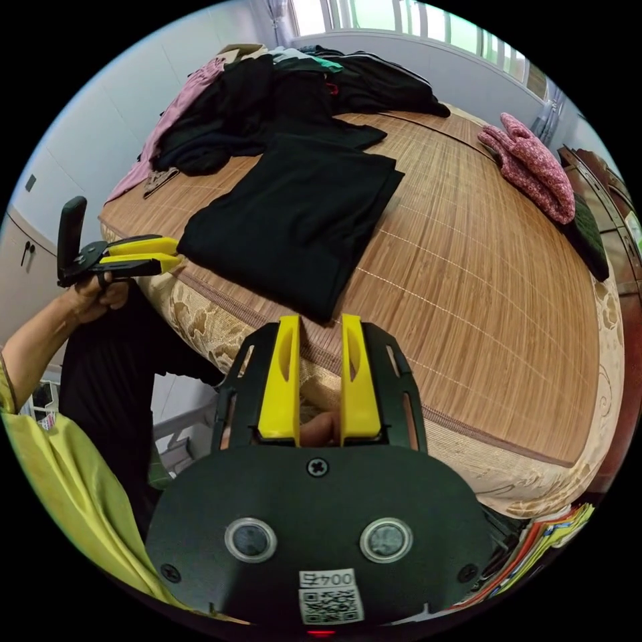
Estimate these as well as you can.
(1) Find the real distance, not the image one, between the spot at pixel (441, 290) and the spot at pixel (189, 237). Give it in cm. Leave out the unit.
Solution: 38.5
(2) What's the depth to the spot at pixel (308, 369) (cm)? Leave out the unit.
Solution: 20.4
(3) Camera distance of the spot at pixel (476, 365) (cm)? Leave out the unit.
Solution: 17.8
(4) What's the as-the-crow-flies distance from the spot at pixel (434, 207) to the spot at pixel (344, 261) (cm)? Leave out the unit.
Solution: 22.2
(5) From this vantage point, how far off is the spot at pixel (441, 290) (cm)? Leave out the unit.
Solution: 21.0
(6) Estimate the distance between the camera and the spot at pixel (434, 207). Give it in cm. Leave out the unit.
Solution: 25.0
